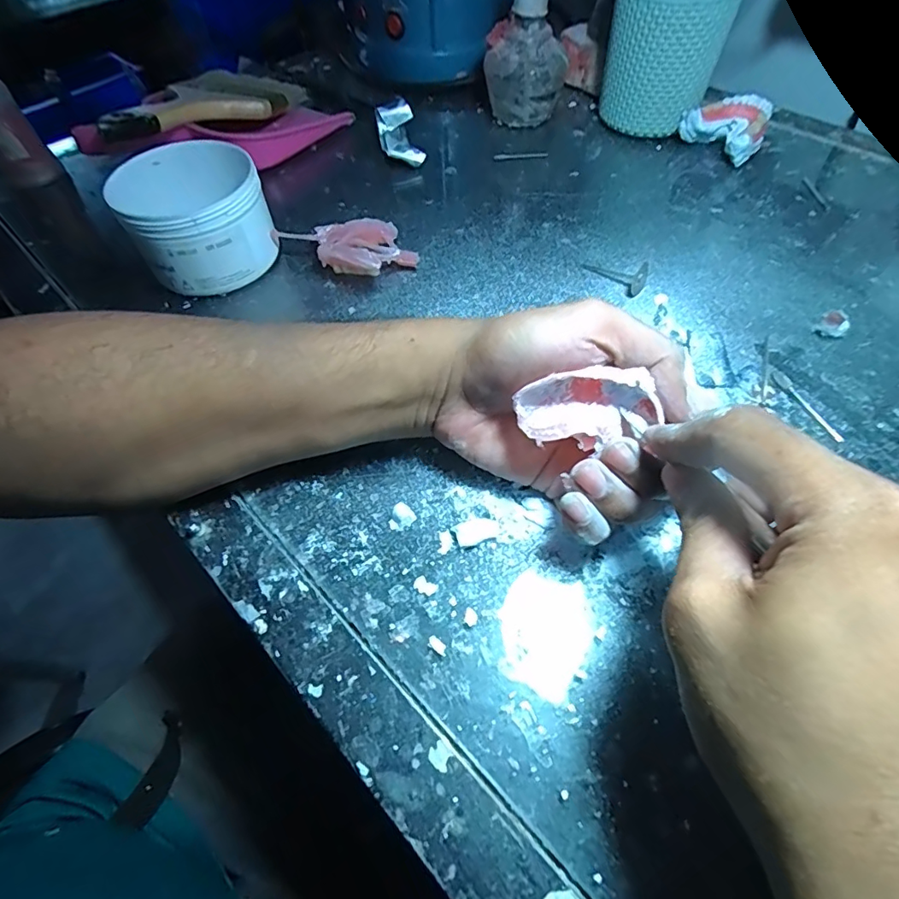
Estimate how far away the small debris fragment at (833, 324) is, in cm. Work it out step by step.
Edges: (813, 325), (850, 324)
Actual span ≈ 2.3 cm
Span in the image = √((850 − 813)² + (325 − 324)²) = 37 px
Focal length ≈ 490 px
Depth = focal length × actual span / span in the image = 490 × 2.3 / 37 = 30.5 cm
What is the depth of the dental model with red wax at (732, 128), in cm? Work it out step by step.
Edges: (685, 114), (758, 150)
Actual span ≈ 7.0 cm
Span in the image = √((758 − 685)² + (150 − 114)²) = 81 px
Depth = focal length × actual span / span in the image = 490 × 7.0 / 81 = 42.3 cm
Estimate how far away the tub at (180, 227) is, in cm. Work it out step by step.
Edges: (165, 144), (225, 294)
Actual span ≈ 11.2 cm
Span in the image = √((225 − 165)² + (294 − 144)²) = 162 px
Depth = focal length × actual span / span in the image = 490 × 11.2 / 162 = 33.9 cm
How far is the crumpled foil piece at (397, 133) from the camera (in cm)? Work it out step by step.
Edges: (396, 99), (417, 168)
Actual span ≈ 6.3 cm
Span in the image = √((417 − 396)² + (168 − 99)²) = 72 px
Depth = focal length × actual span / span in the image = 490 × 6.3 / 72 = 42.9 cm
